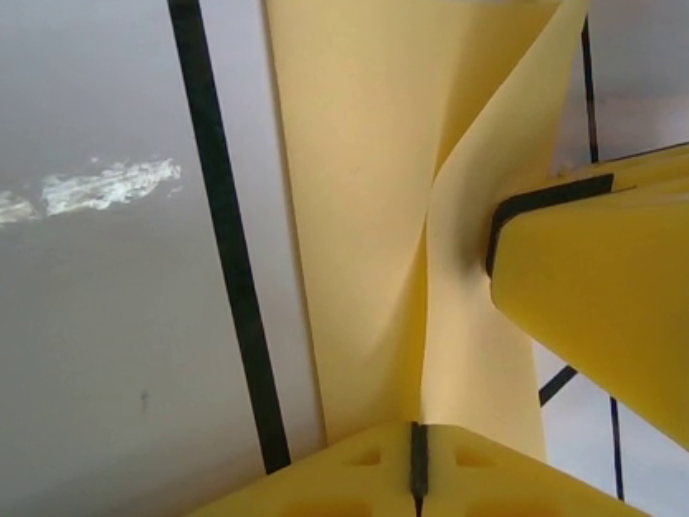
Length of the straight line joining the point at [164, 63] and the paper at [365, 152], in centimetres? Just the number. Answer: 3.2
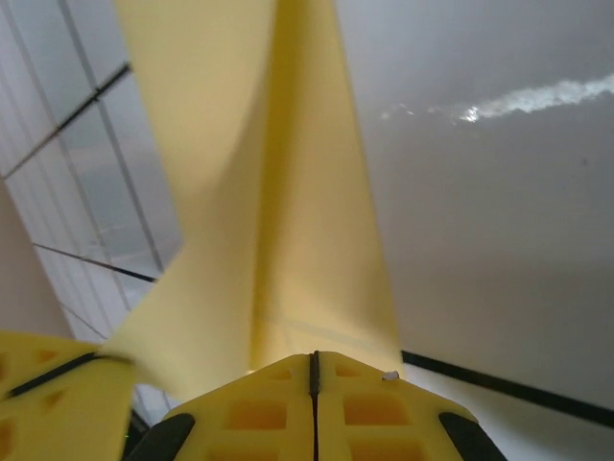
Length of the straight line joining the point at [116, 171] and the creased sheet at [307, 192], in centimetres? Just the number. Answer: 14.1
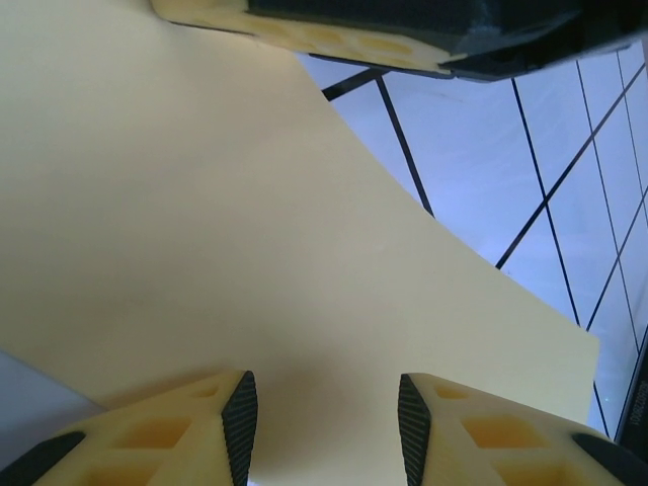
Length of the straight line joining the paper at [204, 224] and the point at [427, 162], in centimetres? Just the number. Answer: 9.2
